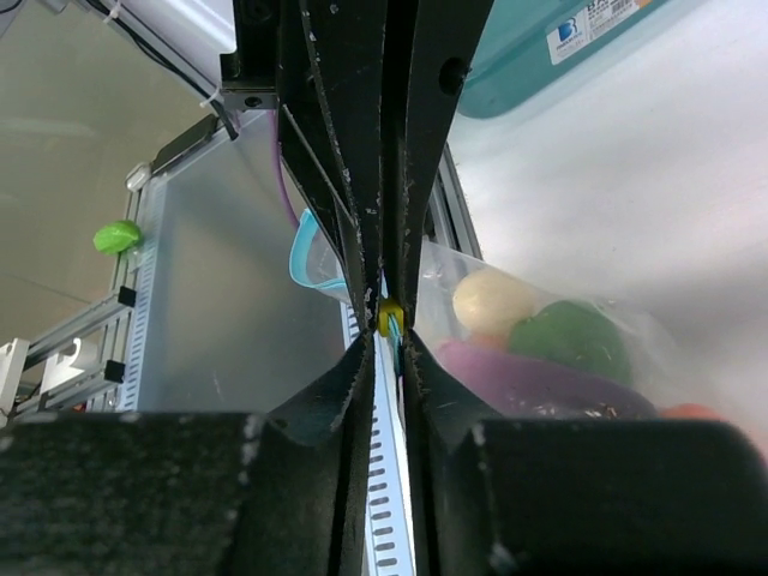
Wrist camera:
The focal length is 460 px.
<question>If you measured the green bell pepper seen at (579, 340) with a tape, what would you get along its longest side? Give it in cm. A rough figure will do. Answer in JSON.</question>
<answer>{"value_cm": 7}</answer>
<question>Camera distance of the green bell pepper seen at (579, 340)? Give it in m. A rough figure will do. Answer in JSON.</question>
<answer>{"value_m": 0.31}</answer>
